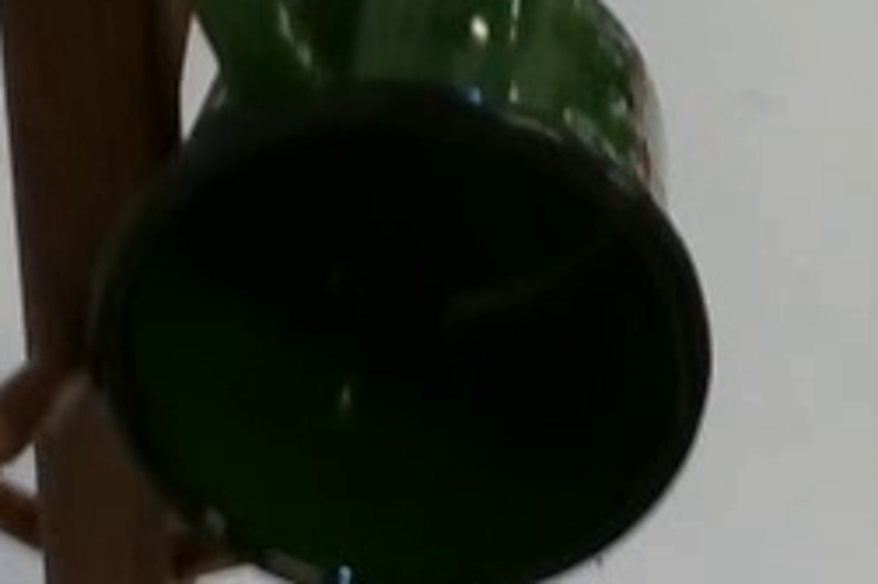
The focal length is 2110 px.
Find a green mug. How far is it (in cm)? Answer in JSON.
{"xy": [400, 319], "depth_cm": 38.1}
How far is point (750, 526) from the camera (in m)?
0.611
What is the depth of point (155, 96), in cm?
32.1
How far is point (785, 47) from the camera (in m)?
0.807
